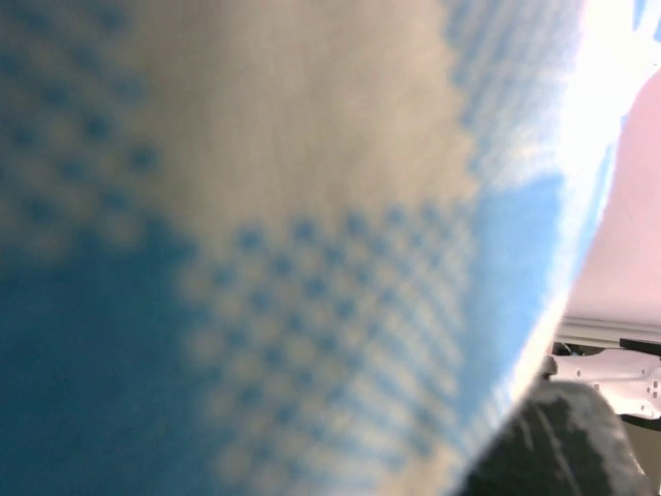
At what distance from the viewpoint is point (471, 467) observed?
30 mm

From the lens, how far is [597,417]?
3.2 cm

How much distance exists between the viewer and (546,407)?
0.032 metres

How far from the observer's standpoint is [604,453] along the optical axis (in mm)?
30

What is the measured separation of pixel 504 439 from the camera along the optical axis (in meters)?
0.031
